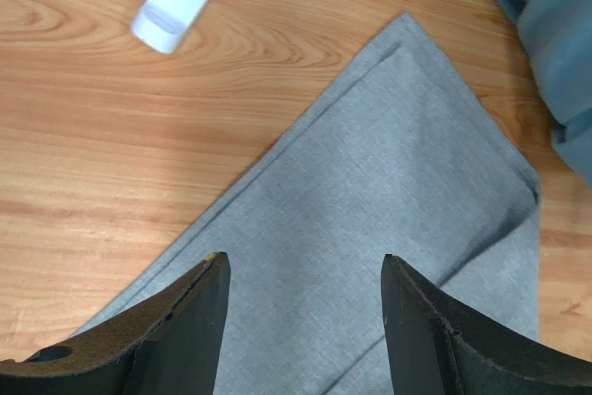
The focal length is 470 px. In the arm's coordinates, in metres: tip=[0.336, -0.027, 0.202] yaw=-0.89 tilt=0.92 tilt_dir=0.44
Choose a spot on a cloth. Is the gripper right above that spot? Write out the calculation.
Cloth: pixel (396, 174)
Where the gripper would land: (226, 234)
Gap right in the image: about 0.130 m
Gap up in the image: about 0.046 m
Image right, in the arm's axes = (cos(yaw), sin(yaw)) = (cos(-0.89), sin(-0.89)) = (0.629, -0.777)
Image up, in the arm's axes = (-sin(yaw), cos(yaw)) = (0.777, 0.629)
Move = gap right * image right + gap up * image up = 0.130 * (0.629, -0.777) + 0.046 * (0.777, 0.629) = (0.118, -0.072) m
New position = tip + move = (0.336, -0.027) + (0.118, -0.072) = (0.454, -0.099) m
Distance to move = sqrt(0.118^2 + (-0.072)^2) = 0.138 m
Lined up (within 0.02 m)? 0.138 >= 0.02, so no
